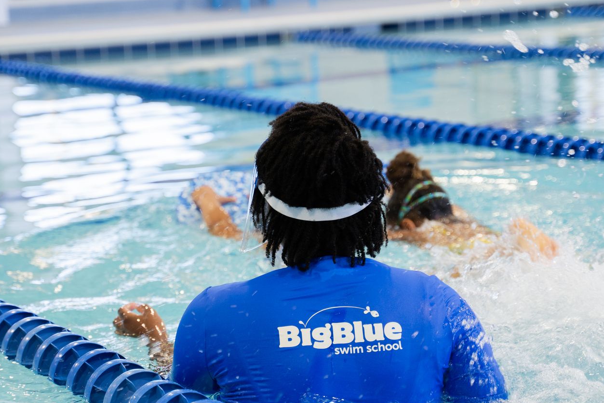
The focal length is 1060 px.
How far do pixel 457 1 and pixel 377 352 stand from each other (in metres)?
9.36

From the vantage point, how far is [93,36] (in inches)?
375

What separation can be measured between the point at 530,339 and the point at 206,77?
20.0 feet

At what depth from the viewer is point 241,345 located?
76.3 inches

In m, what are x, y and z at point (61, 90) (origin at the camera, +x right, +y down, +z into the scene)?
(-1.82, -0.84, 8.02)

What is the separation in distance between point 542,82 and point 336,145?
6.00 m

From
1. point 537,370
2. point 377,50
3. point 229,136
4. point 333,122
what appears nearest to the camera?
point 333,122

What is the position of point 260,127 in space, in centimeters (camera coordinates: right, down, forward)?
(-25, -44, 635)

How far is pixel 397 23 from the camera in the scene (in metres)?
10.7

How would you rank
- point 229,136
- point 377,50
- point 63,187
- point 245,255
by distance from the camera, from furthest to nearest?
point 377,50 → point 229,136 → point 63,187 → point 245,255

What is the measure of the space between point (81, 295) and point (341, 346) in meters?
1.72

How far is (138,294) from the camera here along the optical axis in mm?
3454

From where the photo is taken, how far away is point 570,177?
15.7ft

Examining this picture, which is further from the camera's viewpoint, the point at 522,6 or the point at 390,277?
the point at 522,6

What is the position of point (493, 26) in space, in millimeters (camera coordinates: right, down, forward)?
(1972, -1803, 11112)

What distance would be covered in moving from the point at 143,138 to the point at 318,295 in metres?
4.35

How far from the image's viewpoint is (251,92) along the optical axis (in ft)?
24.7

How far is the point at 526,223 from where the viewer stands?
3.33 m

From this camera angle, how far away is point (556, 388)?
7.61 feet

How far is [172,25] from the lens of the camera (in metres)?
10.1

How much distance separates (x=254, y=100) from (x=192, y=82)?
167 centimetres

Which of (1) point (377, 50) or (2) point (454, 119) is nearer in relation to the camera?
(2) point (454, 119)
